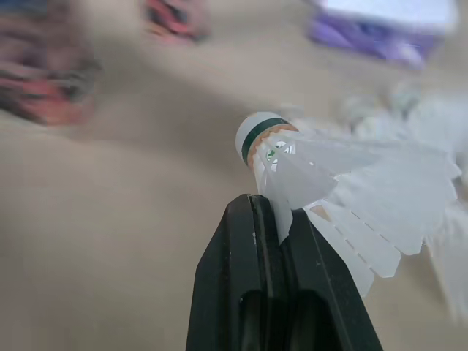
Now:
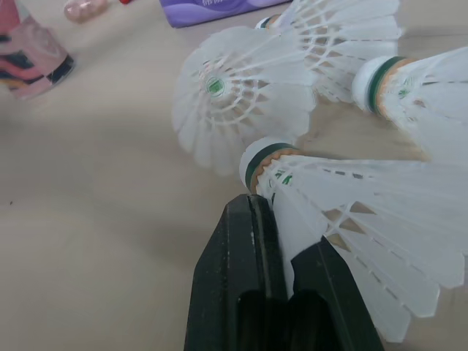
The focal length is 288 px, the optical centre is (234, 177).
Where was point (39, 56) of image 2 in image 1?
[193, 16]
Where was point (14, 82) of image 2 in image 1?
[160, 27]
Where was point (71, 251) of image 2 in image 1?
hidden
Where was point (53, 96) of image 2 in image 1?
[189, 54]
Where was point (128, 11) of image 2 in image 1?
out of view
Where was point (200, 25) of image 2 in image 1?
[330, 48]
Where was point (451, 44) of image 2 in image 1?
out of view
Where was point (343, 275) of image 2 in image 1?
on the gripper
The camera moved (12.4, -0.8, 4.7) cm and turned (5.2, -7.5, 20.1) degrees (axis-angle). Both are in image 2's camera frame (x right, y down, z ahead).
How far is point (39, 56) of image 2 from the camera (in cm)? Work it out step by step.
Match in image 1: (193, 16)
Lens distortion: small
With the camera's turn undone = (193, 16) rotated by (-5.2, 7.5, -20.1) degrees = (186, 67)
Disparity in x = 186 - 39 = 147 px
Pixels from centre = 186 - 234 = -48 px
Depth = (focal length · move right - pixels from centre · move ahead) / disparity = (288 · 12.4 - (-48) · 4.7) / 147 = (3571.2 - (-225.6)) / 147 = 3796.8 / 147 = 25.8 cm
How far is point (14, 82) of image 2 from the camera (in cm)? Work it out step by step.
Match in image 1: (160, 27)
Lens distortion: small
With the camera's turn undone = (160, 27) rotated by (-5.2, 7.5, -20.1) degrees = (161, 88)
Disparity in x = 161 - 14 = 147 px
Pixels from centre = 161 - 234 = -73 px
Depth = (focal length · move right - pixels from centre · move ahead) / disparity = (288 · 12.4 - (-73) · 4.7) / 147 = (3571.2 - (-343.1)) / 147 = 3914.3 / 147 = 26.6 cm
